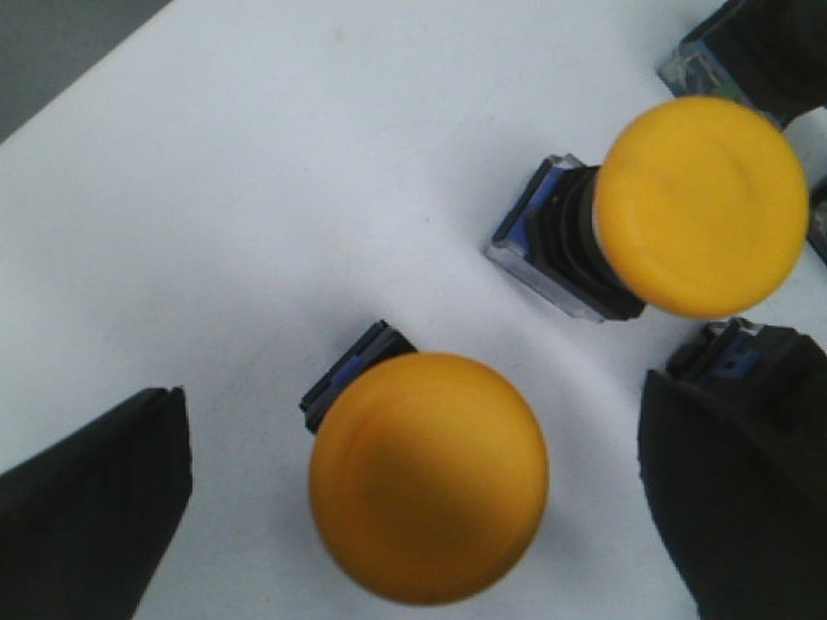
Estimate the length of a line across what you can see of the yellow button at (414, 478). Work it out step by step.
Physical span ≈ 3.8 cm
Opposite edges: (310, 478), (548, 478)
Span in the image = 548 - 310 = 238 px
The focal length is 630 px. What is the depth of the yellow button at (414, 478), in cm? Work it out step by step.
Distance = focal length · physical span / span in the image = 630 · 3.8 / 238 = 10.1 cm
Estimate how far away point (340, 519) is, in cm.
9.6
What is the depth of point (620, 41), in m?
0.187
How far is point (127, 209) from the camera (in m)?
0.165
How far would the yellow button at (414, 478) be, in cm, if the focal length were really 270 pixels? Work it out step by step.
Distance = focal length · physical span / span in the image = 270 · 3.8 / 238 = 4.3 cm
